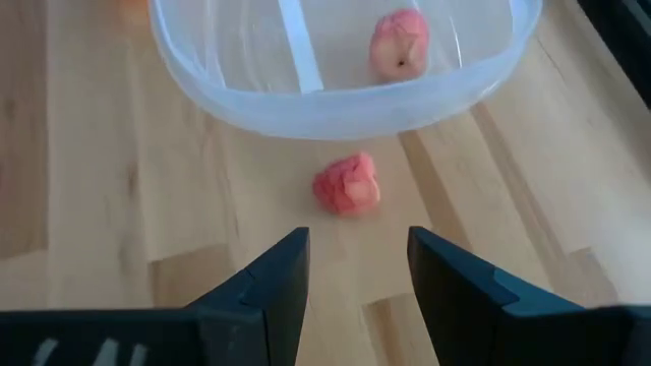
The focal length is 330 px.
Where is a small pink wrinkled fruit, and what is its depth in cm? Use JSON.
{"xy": [401, 36], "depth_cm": 15.8}
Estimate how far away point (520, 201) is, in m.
0.17
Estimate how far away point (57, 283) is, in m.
0.15
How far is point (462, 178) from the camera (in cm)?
16.8
